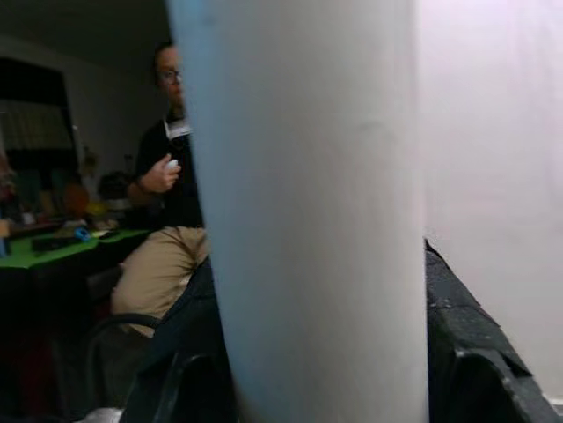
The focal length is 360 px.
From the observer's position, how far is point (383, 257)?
5.4 cm

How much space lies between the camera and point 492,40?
2.681 feet

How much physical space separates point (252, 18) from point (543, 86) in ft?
3.296

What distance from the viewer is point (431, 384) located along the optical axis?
61mm

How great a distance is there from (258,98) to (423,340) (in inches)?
1.90

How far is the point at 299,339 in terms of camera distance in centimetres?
5.4

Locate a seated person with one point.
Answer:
(168, 193)

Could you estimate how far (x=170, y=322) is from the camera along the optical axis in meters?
0.064

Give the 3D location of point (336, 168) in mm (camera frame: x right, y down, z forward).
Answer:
(9, -6, 54)

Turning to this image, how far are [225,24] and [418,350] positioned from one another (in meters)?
0.060

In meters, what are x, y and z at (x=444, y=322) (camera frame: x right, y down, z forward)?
(0.028, 0.020, 0.061)

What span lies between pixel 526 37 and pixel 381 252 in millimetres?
1011

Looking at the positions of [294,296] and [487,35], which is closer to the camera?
[294,296]

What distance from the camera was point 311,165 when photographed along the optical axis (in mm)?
54

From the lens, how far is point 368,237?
5.4cm

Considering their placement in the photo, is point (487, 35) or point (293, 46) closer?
point (293, 46)

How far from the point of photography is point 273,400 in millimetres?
58
